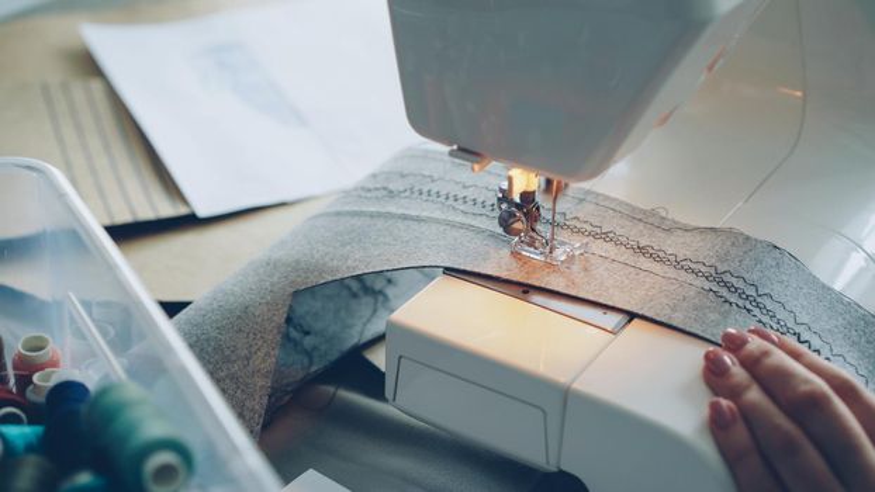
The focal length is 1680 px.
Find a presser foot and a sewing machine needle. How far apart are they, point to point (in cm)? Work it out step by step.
Presser foot: at (545, 249), depth ≈ 76.1 cm
Sewing machine needle: at (553, 218), depth ≈ 74.5 cm
Difference across the image ≈ 1.4 cm
Depth difference = 76.1 - 74.5 = 1.6 cm
Straight-line distance = √(difference across the image² + depth difference²) = √(1.4² + 1.6²) = 2.1 cm
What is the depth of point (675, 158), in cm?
83.7
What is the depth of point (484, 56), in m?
0.682
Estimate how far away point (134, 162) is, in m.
0.998
